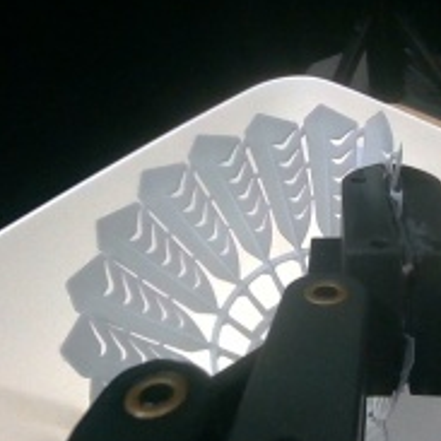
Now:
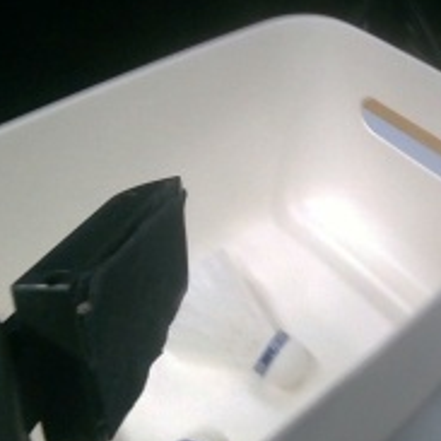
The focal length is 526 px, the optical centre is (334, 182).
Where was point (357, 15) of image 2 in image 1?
[354, 48]
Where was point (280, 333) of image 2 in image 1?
hidden
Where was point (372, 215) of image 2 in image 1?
hidden
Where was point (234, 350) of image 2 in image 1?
hidden
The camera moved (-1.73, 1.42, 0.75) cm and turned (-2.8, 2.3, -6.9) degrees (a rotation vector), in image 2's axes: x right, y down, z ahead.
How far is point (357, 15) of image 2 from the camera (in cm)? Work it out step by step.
In image 1: (354, 48)
Lens distortion: small
Without the rotation = (354, 48) rotated by (2.8, -2.3, 6.9) degrees = (351, 23)
Disparity in y = 23 - 15 = 8 px, too small to triangulate
Estimated depth ≈ 141.7 cm
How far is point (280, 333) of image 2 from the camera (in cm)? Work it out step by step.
In image 1: hidden, so can't triangulate
Estimated depth ≈ 32.2 cm
